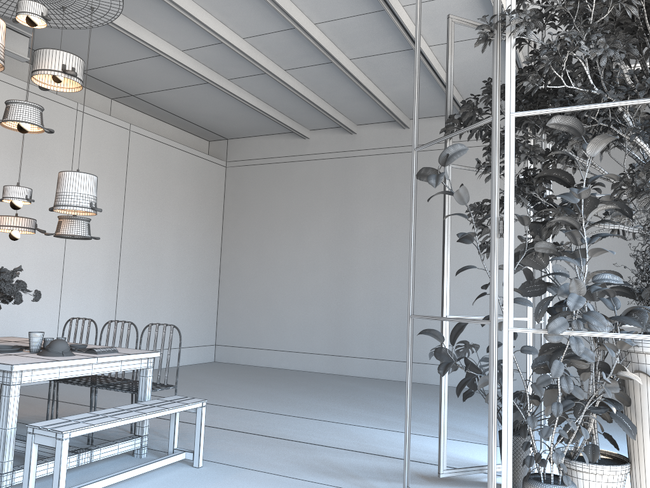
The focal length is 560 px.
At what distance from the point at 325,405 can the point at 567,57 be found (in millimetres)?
4918

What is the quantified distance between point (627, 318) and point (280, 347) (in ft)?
25.0

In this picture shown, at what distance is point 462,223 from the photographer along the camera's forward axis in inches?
350

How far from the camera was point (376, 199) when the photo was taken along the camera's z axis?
9.59 m

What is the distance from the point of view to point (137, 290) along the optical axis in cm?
893

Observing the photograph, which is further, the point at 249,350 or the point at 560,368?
the point at 249,350

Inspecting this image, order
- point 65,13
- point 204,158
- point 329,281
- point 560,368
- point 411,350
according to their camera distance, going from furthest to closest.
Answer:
point 204,158
point 329,281
point 65,13
point 411,350
point 560,368

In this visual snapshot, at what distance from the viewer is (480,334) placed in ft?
28.2

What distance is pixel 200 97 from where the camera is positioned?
8835mm

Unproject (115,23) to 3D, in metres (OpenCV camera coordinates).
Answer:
(-2.31, -2.42, 6.19)

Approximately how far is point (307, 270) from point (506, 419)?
7333 millimetres

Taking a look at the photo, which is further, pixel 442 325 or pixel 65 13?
pixel 65 13

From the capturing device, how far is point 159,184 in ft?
30.8

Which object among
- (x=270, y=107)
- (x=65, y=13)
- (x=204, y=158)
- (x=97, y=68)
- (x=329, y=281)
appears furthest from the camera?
(x=204, y=158)

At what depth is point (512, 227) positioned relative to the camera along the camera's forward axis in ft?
9.51

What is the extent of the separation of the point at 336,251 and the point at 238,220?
7.15ft

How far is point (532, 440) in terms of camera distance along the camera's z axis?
322 centimetres

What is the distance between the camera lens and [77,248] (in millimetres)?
7925

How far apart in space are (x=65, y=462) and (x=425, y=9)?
5.26m

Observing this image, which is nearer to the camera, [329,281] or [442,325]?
[442,325]

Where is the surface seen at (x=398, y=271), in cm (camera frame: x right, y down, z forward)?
(121, 44, 928)

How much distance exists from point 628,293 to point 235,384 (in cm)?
583

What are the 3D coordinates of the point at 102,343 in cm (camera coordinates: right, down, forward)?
(-328, 147, 830)
